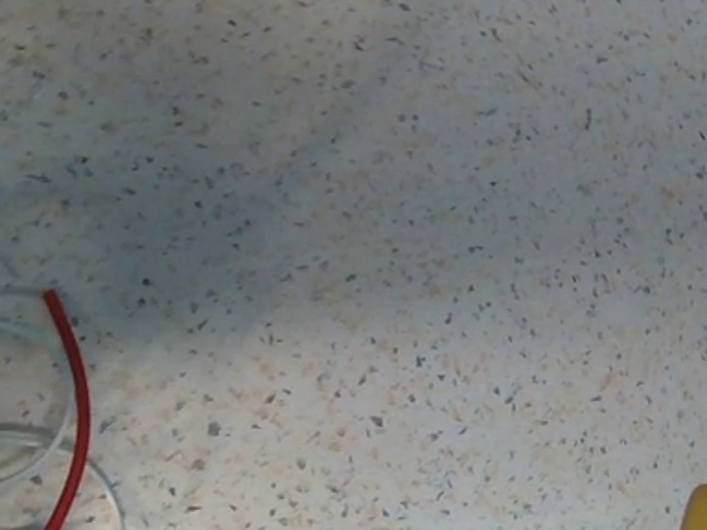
Give the depth of pixel (197, 221) relative to the camera. I need it in centimetres. Answer in JSON. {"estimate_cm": 19.6}
Pixel (11, 24) and pixel (678, 225): how much farther off is the second one (centimetres)? Answer in JSON. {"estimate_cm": 10.0}
Say the depth of pixel (205, 241). I need it in centimetres. Answer in JSON. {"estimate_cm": 19.7}
Based on this photo, what's the distance between pixel (37, 225) and pixel (159, 85) (centimetres)? Answer in JSON. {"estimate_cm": 5.0}
